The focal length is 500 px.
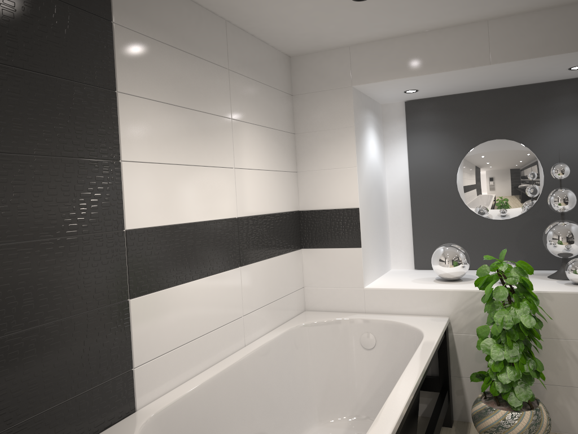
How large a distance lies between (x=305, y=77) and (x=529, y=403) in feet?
8.14

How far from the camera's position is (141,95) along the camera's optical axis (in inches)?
84.8

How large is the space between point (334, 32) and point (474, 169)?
5.20 ft

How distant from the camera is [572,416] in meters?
2.96

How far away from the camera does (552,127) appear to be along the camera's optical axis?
145 inches

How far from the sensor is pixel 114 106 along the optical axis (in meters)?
2.00

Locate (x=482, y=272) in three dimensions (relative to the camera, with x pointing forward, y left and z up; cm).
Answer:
(292, -113, -42)

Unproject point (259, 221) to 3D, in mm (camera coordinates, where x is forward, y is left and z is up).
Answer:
(3072, 182, -127)

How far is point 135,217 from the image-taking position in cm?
208

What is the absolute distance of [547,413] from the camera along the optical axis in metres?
2.76

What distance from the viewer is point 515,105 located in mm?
3789

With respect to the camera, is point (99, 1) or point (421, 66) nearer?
point (99, 1)

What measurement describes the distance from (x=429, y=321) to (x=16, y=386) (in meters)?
2.35

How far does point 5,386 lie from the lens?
4.99 feet

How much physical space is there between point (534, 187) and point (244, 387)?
2580 mm

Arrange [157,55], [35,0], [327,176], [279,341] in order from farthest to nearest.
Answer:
[327,176] → [279,341] → [157,55] → [35,0]

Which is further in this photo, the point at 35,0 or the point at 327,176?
the point at 327,176

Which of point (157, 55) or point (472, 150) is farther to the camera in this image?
point (472, 150)

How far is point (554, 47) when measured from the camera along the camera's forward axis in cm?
295

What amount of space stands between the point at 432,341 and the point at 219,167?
1.49m

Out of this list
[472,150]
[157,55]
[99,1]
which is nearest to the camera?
[99,1]

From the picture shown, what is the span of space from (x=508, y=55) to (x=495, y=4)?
0.35m

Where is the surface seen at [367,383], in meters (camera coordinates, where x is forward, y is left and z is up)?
(3.27, -0.51, -1.19)
